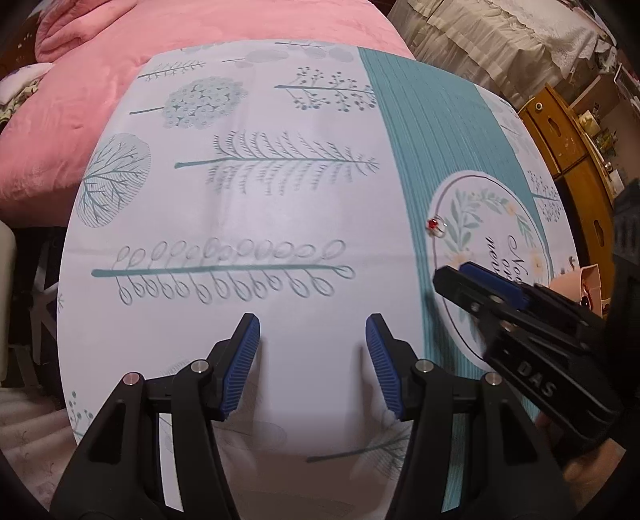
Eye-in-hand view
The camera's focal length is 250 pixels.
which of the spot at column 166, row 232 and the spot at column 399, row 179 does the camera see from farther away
The spot at column 399, row 179

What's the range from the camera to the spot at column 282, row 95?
204 mm

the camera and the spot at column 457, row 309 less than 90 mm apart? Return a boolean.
False

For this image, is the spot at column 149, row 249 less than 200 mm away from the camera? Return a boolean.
True

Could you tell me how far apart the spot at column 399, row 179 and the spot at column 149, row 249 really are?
201 mm

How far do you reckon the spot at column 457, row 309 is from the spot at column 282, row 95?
245 mm

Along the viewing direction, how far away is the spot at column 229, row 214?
160 mm

